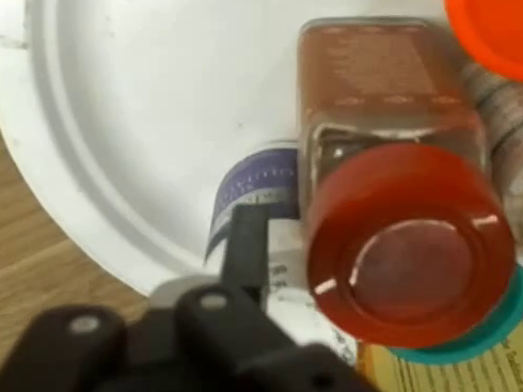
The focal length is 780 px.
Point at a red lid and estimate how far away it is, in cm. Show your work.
Pixel: (412, 242)
Edges: (308, 245), (513, 245)
Apparent span = 513 - 308 = 205 px
Physical span ≈ 4.1 cm
Depth = focal length · physical span / apparent span = 780 · 4.1 / 205 = 15.6 cm
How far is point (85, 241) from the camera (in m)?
0.257
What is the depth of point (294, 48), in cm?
25.1
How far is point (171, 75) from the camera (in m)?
0.254
